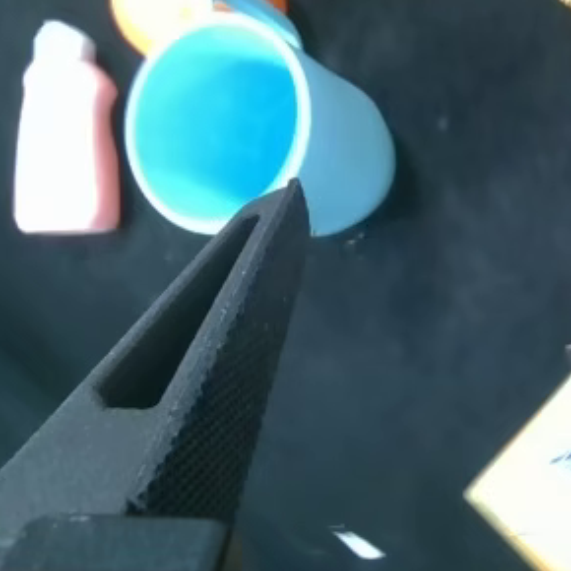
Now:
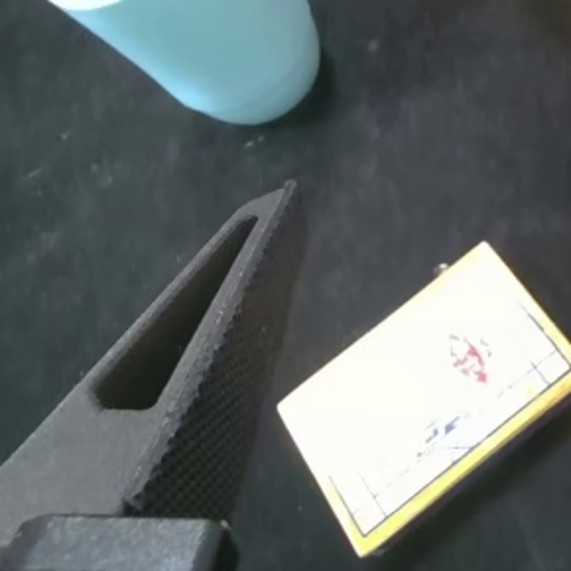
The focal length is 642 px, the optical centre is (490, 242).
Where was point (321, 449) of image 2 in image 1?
[518, 525]
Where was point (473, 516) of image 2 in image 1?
out of view
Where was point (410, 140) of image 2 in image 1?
[508, 224]
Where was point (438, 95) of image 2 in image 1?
[522, 173]
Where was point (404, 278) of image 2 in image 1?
[539, 359]
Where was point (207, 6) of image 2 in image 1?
[317, 187]
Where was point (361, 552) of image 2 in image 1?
out of view
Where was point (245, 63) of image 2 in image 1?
[346, 202]
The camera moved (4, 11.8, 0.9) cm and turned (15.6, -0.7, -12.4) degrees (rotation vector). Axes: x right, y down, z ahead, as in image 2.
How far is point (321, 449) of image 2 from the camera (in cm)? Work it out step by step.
Match in image 1: (518, 525)
Lens distortion: small
Without the rotation = (518, 525) rotated by (-15.6, 0.7, 12.4) degrees = (438, 768)
Disparity in y = 768 − 449 = 319 px
Pixels from centre = 768 − 242 = 526 px
Depth = (focal length × move down − pixels from centre × move ahead) / disparity = (642 × 11.8 − 526 × 0.9) / 319 = (7575.6 − 473.4) / 319 = 7102.2 / 319 = 22.3 cm
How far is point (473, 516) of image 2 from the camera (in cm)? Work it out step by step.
Match in image 1: out of view, so can't triangulate
Estimated depth ≈ 21.7 cm
